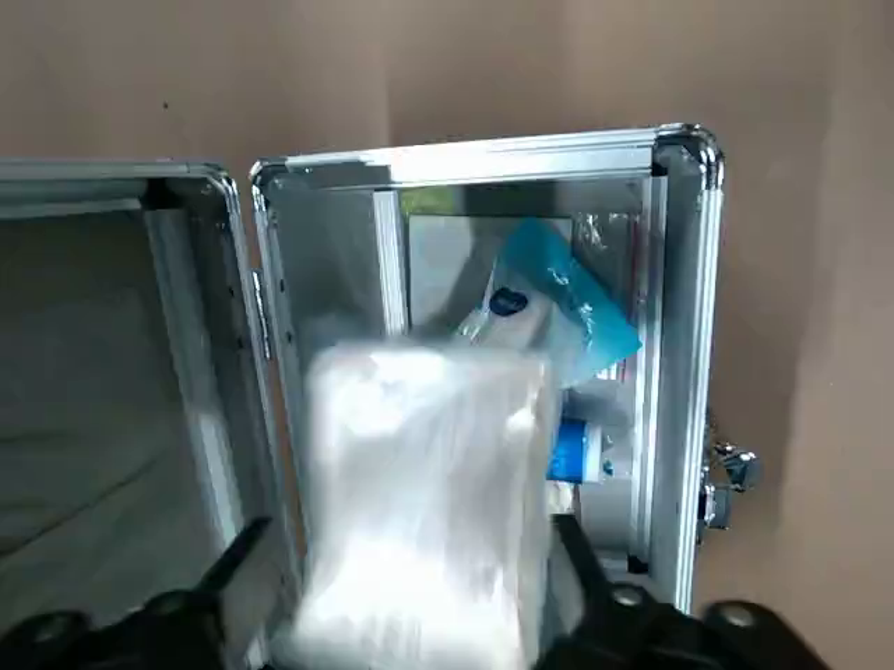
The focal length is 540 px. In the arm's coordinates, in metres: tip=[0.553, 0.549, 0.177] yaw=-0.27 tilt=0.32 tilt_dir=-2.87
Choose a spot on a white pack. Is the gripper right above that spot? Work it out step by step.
White pack: pixel (426, 489)
Going straight down, the gripper lands at: (434, 499)
Error right in the image ≈ -0.002 m
Error up in the image ≈ 0.004 m
Image right, in the arm's axes = (cos(yaw), sin(yaw)) = (cos(-0.27), sin(-0.27)) = (0.964, -0.267)
Image up, in the arm's axes = (-sin(yaw), cos(yaw)) = (0.267, 0.964)
Move = error right × image right + error up × image up = -0.002 × (0.964, -0.267) + 0.004 × (0.267, 0.964) = (-0.001, 0.004) m
Goal = tip + move = (0.553, 0.549) + (-0.001, 0.004) = (0.552, 0.553) m
Distance to move = √((-0.001)² + 0.004²) = 0.004 m
Lined up (within 0.02 m)? 0.004 < 0.02, so yes
